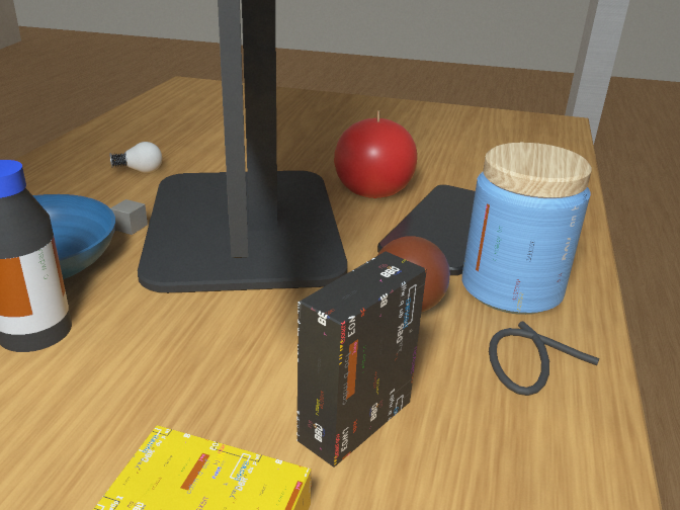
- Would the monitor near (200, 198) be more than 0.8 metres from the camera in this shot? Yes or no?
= no
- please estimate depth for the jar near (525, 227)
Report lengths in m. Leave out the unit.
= 0.451
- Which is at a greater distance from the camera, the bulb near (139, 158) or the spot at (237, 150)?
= bulb near (139, 158)
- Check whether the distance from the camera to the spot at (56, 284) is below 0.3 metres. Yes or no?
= no
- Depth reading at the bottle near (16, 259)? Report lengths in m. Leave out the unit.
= 0.393
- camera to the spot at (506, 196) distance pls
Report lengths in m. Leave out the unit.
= 0.451
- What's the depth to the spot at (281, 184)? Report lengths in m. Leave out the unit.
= 0.658
